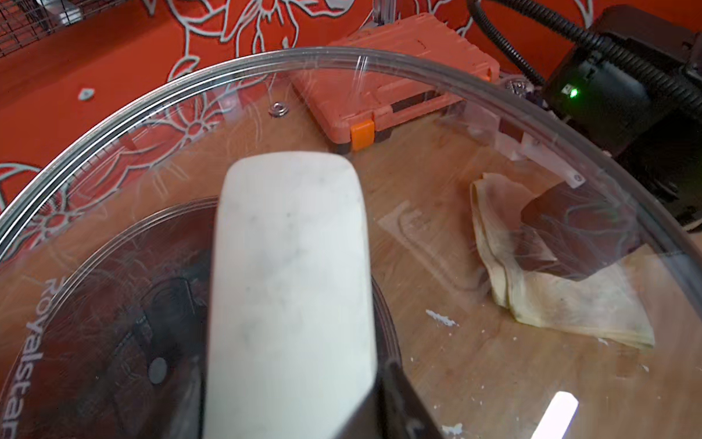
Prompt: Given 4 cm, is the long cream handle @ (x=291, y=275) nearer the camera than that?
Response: no

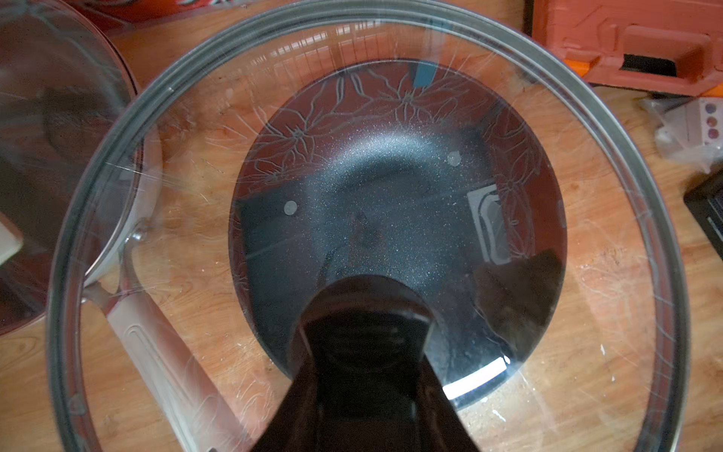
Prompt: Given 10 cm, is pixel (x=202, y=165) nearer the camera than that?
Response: no

